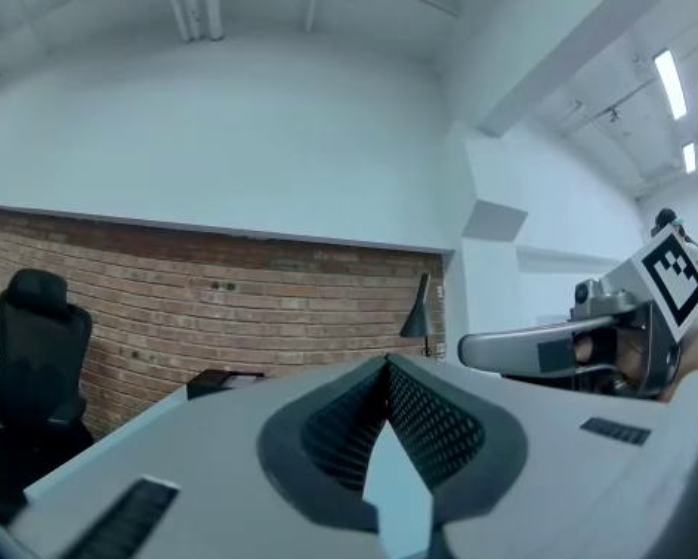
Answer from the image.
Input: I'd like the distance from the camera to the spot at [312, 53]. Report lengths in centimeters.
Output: Roughly 104.2 cm.
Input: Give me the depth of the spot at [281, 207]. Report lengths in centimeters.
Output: Estimated at 90.7 cm.
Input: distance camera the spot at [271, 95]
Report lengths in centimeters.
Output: Depth: 95.1 cm.
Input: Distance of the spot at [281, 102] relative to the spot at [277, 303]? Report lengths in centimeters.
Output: Roughly 102.7 cm in a straight line.
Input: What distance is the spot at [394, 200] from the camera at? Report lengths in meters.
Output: Approximately 1.018 m.
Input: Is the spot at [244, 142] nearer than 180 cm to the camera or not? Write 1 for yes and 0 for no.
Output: 1
